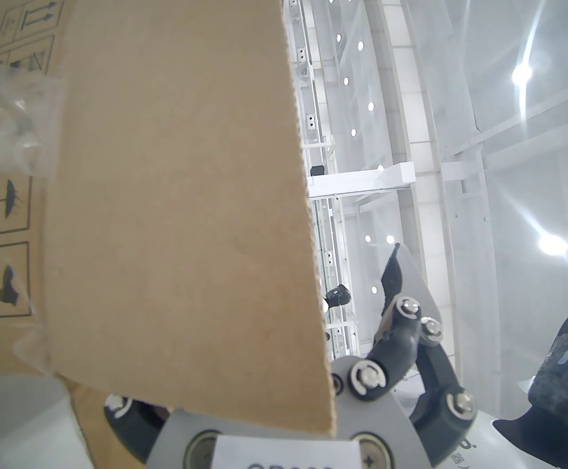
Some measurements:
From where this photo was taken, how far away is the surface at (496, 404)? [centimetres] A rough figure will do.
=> The camera is 396 centimetres from the surface at (496, 404).
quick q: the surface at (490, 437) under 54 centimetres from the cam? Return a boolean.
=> True
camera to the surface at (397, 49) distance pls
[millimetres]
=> 4397 millimetres from the camera.
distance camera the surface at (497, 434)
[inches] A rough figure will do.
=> Maybe 11 inches.
